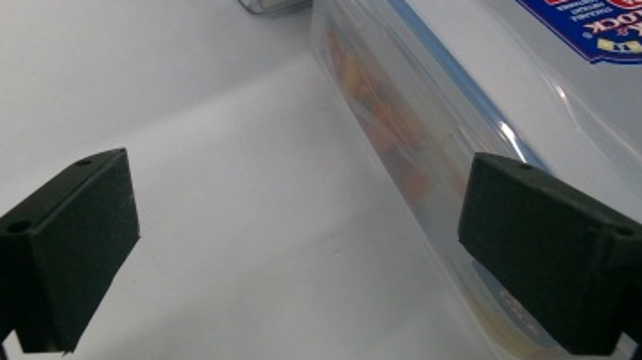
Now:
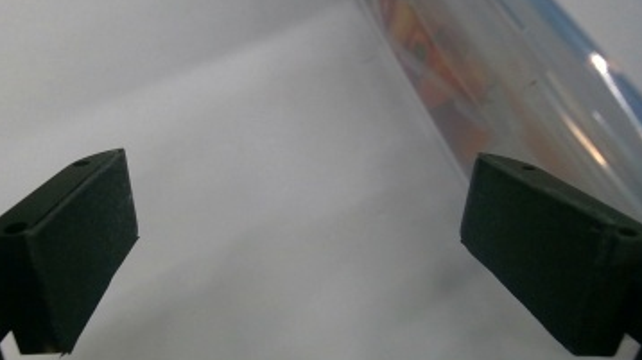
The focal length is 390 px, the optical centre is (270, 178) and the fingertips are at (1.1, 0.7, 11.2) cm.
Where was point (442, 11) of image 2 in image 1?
[377, 69]
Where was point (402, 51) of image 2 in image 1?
[353, 100]
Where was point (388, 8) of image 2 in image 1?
[339, 62]
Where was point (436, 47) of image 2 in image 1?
[378, 99]
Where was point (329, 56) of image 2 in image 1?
[289, 105]
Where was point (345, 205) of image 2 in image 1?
[308, 238]
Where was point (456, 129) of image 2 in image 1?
[401, 171]
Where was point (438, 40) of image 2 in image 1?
[378, 93]
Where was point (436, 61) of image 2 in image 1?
[380, 111]
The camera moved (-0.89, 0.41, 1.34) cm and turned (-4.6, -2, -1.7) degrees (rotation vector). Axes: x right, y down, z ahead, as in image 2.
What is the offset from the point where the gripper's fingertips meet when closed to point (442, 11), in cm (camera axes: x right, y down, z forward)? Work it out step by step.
Same point in image 1: (377, 69)
Lens distortion: small
Corrected for the turn = (377, 69) rotated by (4.6, 2, 1.7) degrees = (399, 37)
Shift in x = 399 − 442 = -43 px
Pixels from centre = 399 − 270 = 129 px
Depth = (focal length × move right − pixels from centre × move ahead) / shift = (390 × (-0.89) − 129 × 1.34) / (-43) = (-347.1 − 172.86) / (-43) = -519.96 / (-43) = 12.1 cm
Right of the camera = (x − centre x) × depth / focal length = (442 − 270) × 12.1 / 390 = 5.3 cm
Down from the camera = (y − centre y) × depth / focal length = (11 − 178) × 12.1 / 390 = -5.2 cm
From the fingertips = (right, down, depth) − fingertips = (5.3, -5.2, 12.1) − (1.1, 0.7, 11.2) = (4.2, -5.9, 0.9) cm
Between the fingers? no
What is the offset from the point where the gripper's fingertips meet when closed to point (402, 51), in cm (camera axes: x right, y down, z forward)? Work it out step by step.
Same point in image 1: (353, 100)
Lens distortion: small
Corrected for the turn = (353, 100) rotated by (4.6, 2, 1.7) degrees = (372, 69)
Shift in x = 372 − 402 = -30 px
Pixels from centre = 372 − 270 = 102 px
Depth = (focal length × move right − pixels from centre × move ahead) / shift = (390 × (-0.89) − 102 × 1.34) / (-30) = (-347.1 − 136.68) / (-30) = -483.78 / (-30) = 16.1 cm
Right of the camera = (x − centre x) × depth / focal length = (402 − 270) × 16.1 / 390 = 5.4 cm
Down from the camera = (y − centre y) × depth / focal length = (51 − 178) × 16.1 / 390 = -5.2 cm
From the fingertips = (right, down, depth) − fingertips = (5.4, -5.2, 16.1) − (1.1, 0.7, 11.2) = (4.3, -5.9, 4.9) cm
Between the fingers? no
